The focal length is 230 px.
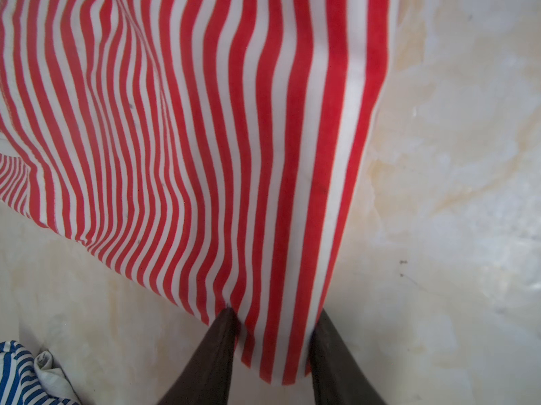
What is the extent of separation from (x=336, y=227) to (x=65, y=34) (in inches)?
6.68

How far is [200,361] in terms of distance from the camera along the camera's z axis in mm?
66

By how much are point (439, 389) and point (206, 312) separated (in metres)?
0.098

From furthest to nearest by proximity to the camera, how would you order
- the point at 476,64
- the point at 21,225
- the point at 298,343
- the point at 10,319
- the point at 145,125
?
the point at 10,319
the point at 21,225
the point at 145,125
the point at 298,343
the point at 476,64

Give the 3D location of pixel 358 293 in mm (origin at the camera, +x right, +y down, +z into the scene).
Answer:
(34, 33, 89)

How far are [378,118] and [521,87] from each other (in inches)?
1.39

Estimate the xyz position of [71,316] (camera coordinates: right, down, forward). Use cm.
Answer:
(-17.9, 9.6, 20.4)

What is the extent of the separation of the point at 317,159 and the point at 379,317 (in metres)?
0.061

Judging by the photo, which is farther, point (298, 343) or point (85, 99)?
point (85, 99)

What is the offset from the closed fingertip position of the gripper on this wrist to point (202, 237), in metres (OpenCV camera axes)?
(-0.031, -0.032, 0.014)

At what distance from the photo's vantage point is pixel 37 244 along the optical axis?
0.212m

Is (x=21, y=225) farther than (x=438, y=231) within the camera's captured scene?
Yes

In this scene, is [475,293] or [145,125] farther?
[145,125]

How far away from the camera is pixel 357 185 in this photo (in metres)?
0.082

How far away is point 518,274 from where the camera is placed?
0.224 ft

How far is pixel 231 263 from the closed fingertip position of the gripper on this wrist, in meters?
0.028

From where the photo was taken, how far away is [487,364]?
76mm

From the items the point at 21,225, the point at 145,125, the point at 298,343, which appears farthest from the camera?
the point at 21,225

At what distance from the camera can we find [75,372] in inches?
8.54

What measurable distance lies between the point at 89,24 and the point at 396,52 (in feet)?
0.471

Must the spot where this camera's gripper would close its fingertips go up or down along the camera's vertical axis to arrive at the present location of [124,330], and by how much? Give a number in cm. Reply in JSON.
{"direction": "down", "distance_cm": 4.0}

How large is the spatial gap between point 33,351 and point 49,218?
207 millimetres

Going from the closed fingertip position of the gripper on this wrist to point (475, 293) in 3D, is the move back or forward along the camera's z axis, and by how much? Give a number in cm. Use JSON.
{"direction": "back", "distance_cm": 2.2}

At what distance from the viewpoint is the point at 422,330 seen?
82 millimetres

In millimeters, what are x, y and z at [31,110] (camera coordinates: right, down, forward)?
(-151, -55, 141)

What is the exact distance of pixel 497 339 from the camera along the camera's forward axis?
0.240 ft

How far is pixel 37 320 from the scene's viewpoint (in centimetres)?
24.0
